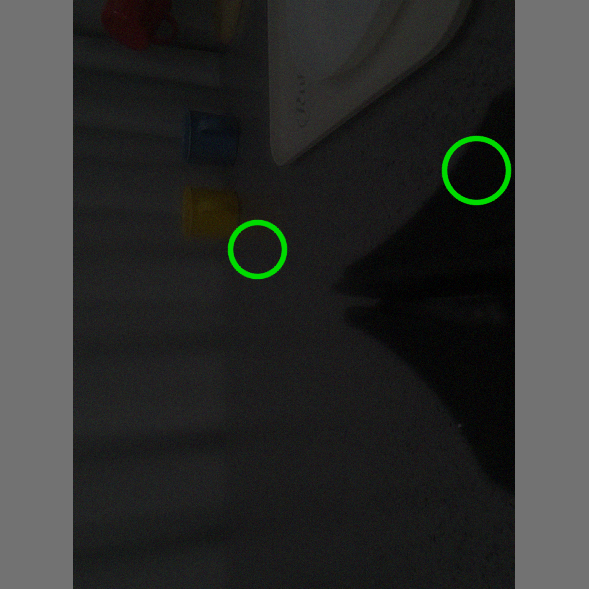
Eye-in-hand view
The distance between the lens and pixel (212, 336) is 724 mm.
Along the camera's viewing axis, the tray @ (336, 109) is 341 mm out.
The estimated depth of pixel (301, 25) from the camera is 371 mm.
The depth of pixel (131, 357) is 668 mm.
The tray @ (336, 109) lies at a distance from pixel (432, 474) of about 258 mm.
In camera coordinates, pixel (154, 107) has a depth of 689 mm.
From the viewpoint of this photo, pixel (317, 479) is 391 mm away.
